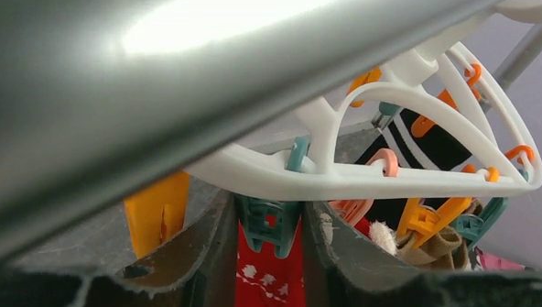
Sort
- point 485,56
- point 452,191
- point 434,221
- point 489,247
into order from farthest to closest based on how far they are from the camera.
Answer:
point 489,247 → point 485,56 → point 434,221 → point 452,191

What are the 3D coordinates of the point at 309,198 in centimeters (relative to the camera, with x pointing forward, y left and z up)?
(11.4, -1.1, -1.3)

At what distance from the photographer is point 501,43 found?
66.1 centimetres

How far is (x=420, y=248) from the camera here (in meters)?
0.231

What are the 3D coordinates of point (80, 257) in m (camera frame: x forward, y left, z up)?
(0.535, 0.256, -0.139)

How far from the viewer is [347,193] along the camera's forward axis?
121 mm

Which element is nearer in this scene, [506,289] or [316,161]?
[506,289]

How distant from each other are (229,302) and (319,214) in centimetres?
3.3

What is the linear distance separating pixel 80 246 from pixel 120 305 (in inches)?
22.44

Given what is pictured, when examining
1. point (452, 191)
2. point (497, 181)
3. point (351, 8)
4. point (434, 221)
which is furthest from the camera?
point (434, 221)

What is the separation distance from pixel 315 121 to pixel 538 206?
715 millimetres

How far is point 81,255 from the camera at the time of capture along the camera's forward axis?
537mm

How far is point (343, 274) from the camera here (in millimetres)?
68

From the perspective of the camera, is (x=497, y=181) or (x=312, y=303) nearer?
(x=312, y=303)

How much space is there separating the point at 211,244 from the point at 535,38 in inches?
14.61

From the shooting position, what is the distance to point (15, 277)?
0.034 meters

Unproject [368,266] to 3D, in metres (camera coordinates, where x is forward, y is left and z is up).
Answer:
(0.076, -0.019, -0.022)

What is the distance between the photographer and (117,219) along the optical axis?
0.582 meters

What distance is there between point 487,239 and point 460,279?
2.768 feet

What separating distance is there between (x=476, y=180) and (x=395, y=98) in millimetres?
57

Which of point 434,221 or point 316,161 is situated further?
point 434,221

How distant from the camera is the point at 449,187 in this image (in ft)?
0.536

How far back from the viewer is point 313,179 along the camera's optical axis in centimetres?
11.2
